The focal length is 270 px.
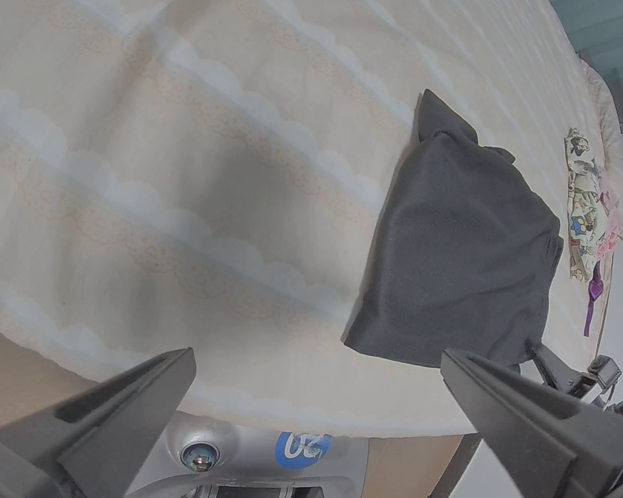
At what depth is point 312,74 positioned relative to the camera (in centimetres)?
14.8

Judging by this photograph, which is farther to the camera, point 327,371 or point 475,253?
point 475,253

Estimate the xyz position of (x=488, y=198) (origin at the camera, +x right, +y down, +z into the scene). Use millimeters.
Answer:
(153, -42, 203)

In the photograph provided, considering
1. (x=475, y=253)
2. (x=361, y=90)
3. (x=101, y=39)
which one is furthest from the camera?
(x=475, y=253)

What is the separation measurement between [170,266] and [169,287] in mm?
10

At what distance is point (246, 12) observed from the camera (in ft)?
0.40

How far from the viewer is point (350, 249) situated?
6.55 inches

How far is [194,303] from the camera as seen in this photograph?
0.13 meters

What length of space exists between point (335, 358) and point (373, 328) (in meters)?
0.03

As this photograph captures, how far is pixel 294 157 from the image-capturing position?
14.6 cm

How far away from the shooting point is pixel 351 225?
0.544 ft

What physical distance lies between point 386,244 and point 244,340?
0.10 metres

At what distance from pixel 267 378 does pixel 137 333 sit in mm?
74

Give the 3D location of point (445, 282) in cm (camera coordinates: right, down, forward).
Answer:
(10.0, 2.6, 18.8)

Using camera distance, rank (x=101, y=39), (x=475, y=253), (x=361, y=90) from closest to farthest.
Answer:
(x=101, y=39) → (x=361, y=90) → (x=475, y=253)

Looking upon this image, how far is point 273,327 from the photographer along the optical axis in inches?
5.75

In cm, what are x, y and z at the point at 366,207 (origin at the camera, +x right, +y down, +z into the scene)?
(3.5, -2.7, 17.1)

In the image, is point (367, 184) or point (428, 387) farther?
point (428, 387)

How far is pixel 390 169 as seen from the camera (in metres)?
0.18

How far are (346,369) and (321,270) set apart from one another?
0.234ft

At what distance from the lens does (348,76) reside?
160 mm

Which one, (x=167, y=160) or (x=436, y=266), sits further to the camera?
(x=436, y=266)

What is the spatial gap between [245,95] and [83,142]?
0.282 ft
